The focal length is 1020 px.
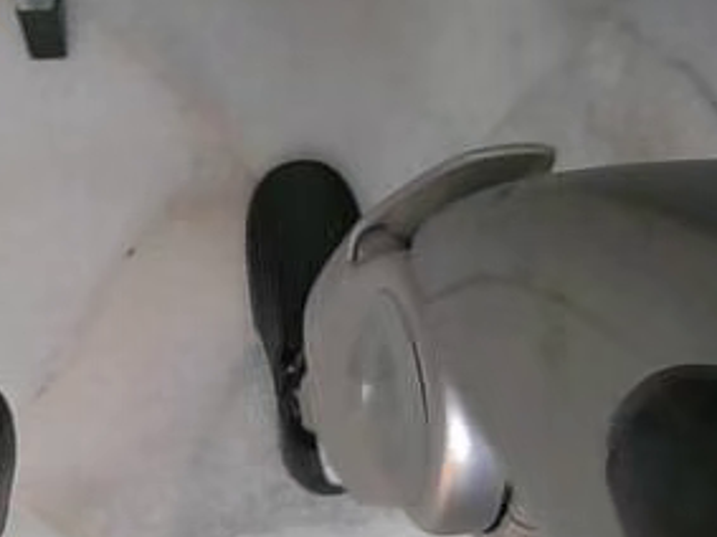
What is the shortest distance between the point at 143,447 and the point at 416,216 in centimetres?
33.8

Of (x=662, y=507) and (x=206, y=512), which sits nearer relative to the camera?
(x=662, y=507)

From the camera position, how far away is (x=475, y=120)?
609 mm

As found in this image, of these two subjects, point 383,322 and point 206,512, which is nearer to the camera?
point 383,322

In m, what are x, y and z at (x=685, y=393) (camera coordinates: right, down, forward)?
(0.030, 0.012, 0.098)

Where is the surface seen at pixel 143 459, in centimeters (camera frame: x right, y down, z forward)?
(-12.8, 11.4, 58.9)

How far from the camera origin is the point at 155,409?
0.589 meters

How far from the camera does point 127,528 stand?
1.932 ft

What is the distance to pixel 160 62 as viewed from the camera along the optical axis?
0.585 meters

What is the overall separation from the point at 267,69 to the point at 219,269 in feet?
0.384

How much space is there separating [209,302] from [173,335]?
29 mm

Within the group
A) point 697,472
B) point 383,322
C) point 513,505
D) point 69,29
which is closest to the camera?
point 697,472

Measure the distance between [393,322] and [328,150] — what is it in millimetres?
321

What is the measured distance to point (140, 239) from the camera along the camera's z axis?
586 millimetres

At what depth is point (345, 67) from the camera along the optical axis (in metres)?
0.598

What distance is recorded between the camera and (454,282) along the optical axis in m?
0.236

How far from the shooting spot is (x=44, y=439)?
582 millimetres

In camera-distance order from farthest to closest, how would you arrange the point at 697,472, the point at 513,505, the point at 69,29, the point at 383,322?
the point at 69,29
the point at 383,322
the point at 513,505
the point at 697,472

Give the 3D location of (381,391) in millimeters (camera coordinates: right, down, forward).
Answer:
(7, 37, 302)

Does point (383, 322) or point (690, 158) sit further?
point (690, 158)

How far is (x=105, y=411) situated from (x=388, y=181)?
21.4cm

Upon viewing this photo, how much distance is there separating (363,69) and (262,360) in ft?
0.581

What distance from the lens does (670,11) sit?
620 mm
